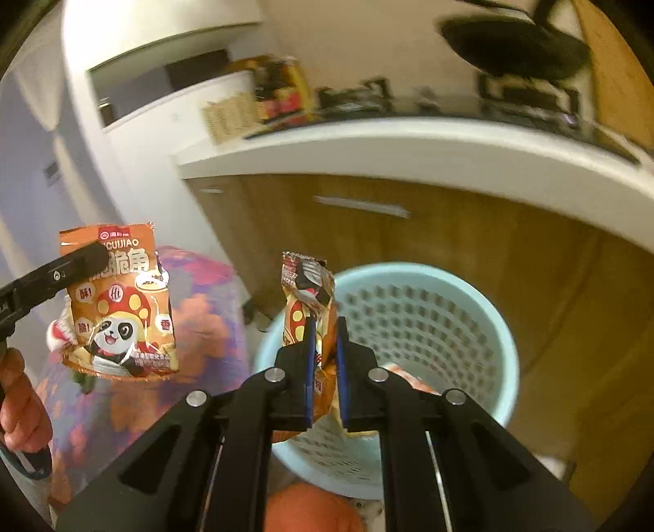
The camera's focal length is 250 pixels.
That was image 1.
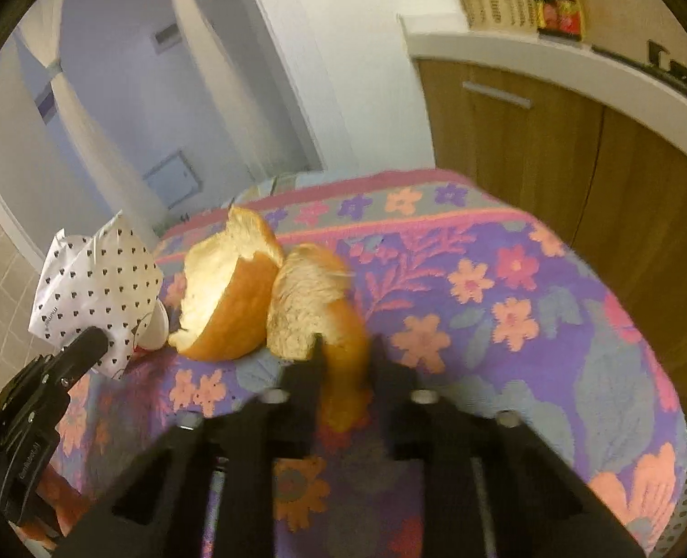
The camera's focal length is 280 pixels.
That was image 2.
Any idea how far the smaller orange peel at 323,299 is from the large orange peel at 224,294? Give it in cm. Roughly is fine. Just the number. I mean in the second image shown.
5
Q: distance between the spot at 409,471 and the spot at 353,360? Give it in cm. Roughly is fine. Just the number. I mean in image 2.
6
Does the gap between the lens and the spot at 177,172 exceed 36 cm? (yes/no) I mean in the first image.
Yes
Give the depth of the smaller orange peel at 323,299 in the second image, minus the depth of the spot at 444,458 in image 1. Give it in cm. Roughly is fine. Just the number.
7
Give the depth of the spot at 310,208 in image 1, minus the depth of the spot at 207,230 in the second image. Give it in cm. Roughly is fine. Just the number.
12
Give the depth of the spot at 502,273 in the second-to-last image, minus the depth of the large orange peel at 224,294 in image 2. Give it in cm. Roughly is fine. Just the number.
12
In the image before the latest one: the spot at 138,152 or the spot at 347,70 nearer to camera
spot at 138,152
